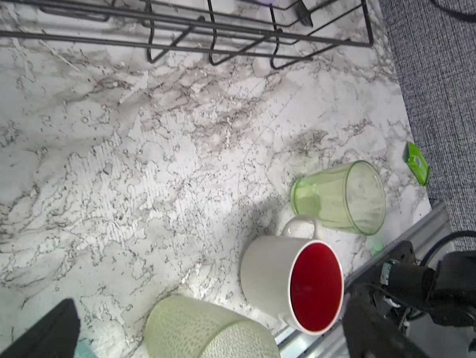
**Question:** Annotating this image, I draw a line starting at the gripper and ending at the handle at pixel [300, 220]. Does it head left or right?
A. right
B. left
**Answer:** A

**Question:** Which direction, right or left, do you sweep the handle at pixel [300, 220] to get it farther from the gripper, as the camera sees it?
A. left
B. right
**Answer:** B

